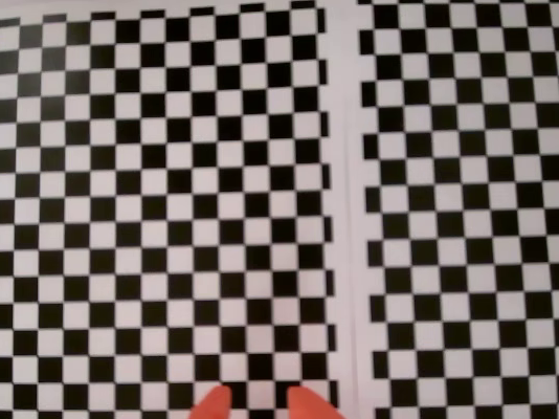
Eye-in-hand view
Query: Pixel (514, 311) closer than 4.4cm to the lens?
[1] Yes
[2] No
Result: 2
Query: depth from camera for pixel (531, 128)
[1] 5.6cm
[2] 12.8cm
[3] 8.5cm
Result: 3
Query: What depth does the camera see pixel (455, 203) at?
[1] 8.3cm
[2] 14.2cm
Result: 1
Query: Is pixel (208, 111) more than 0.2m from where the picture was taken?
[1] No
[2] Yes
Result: 1
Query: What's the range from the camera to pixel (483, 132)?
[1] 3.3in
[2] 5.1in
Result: 1
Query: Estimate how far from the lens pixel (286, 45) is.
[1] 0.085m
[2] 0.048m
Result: 1
